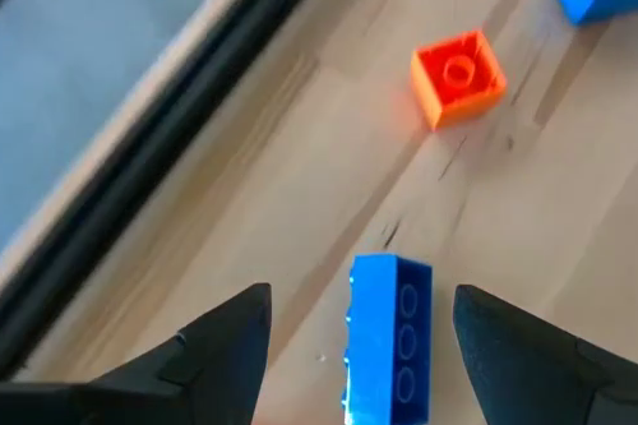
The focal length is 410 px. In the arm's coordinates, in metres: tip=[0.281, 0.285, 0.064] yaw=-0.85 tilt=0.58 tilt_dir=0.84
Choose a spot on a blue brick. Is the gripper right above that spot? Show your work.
Blue brick: pixel (388, 341)
Spot straight below the gripper: (369, 313)
Error right in the picture ≈ 0.006 m
Error up in the picture ≈ -0.011 m
Picture right, in the arm's axes = (cos(yaw), sin(yaw)) = (cos(-0.85), sin(-0.85)) = (0.660, -0.751)
Picture up, in the arm's axes = (-sin(yaw), cos(yaw)) = (0.751, 0.660)
Move = error right × picture right + error up × picture up = 0.006 × (0.660, -0.751) + (-0.011) × (0.751, 0.660) = (-0.004, -0.012) m
Goal = tip + move = (0.281, 0.285) + (-0.004, -0.012) = (0.277, 0.273) m
Length of the move = √((-0.004)² + (-0.012)²) = 0.013 m
Lined up (within 0.02 m)? 0.013 < 0.02, so yes
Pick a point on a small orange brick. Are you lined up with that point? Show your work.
Small orange brick: pixel (458, 77)
Spot straight below the gripper: (369, 313)
Error right in the picture ≈ 0.042 m
Error up in the picture ≈ 0.103 m
Picture right, in the arm's axes = (cos(yaw), sin(yaw)) = (cos(-0.85), sin(-0.85)) = (0.660, -0.751)
Picture up, in the arm's axes = (-sin(yaw), cos(yaw)) = (0.751, 0.660)
Move = error right × picture right + error up × picture up = 0.042 × (0.660, -0.751) + 0.103 × (0.751, 0.660) = (0.105, 0.036) m
Goal = tip + move = (0.281, 0.285) + (0.105, 0.036) = (0.386, 0.321) m
Length of the move = √(0.105² + 0.036²) = 0.111 m
Lined up (within 0.02 m)? 0.111 ≥ 0.02, so no
